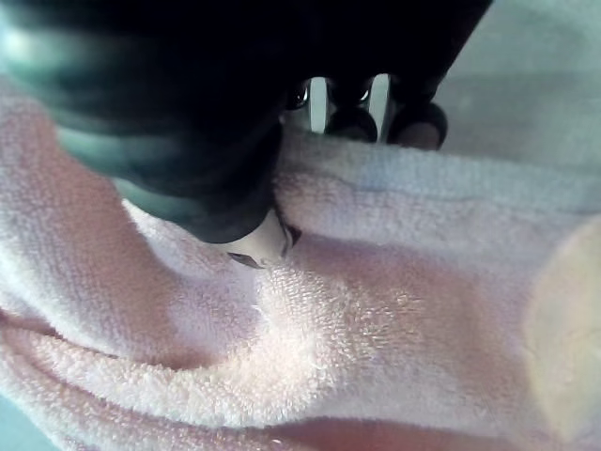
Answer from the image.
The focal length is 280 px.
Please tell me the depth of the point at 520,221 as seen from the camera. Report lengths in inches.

4.6 inches

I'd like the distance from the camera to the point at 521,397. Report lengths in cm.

11.7 centimeters

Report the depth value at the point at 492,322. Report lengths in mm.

119 millimeters

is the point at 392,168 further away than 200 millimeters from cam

no

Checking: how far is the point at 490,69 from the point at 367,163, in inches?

4.6 inches

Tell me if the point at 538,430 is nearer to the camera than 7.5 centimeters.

no

